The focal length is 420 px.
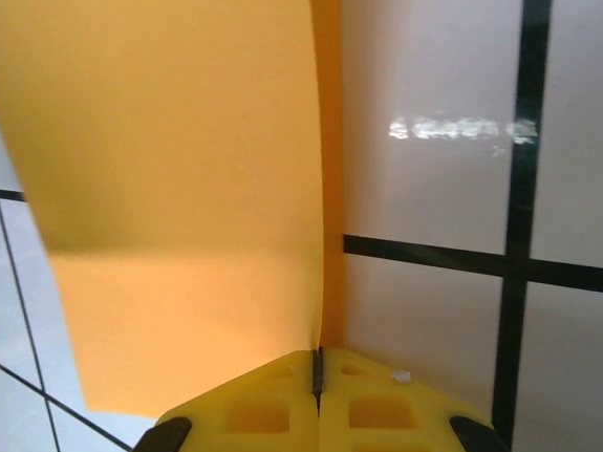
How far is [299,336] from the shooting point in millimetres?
96

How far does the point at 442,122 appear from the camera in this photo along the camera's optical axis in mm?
70

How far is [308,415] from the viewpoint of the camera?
6.3 cm

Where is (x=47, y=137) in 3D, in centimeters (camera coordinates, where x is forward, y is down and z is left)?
(13.0, -2.8, 8.0)

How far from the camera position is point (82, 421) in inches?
7.36

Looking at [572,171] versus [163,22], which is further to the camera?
[163,22]

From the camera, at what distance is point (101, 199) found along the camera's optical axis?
4.82 inches

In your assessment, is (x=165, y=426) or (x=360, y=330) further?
(x=360, y=330)

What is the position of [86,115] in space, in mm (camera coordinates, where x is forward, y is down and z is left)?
(116, -31, 60)

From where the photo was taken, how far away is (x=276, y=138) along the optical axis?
8.4 cm

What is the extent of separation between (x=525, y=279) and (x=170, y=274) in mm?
86

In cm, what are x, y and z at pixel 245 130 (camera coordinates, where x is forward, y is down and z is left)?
(8.8, -2.0, 1.2)

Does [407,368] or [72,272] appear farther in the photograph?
[72,272]

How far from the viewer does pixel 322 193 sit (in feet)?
0.270

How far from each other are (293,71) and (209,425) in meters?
0.063

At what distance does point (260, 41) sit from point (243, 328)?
0.066 meters

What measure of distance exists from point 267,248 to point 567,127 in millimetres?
61

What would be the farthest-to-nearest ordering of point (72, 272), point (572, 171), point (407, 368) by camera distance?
point (72, 272)
point (407, 368)
point (572, 171)

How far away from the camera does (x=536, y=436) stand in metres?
0.075

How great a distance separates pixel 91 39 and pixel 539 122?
0.349 feet

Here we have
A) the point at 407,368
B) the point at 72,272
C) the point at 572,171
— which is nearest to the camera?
the point at 572,171

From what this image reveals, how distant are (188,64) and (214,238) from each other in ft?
0.131

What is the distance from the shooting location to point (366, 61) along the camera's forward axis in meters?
0.074
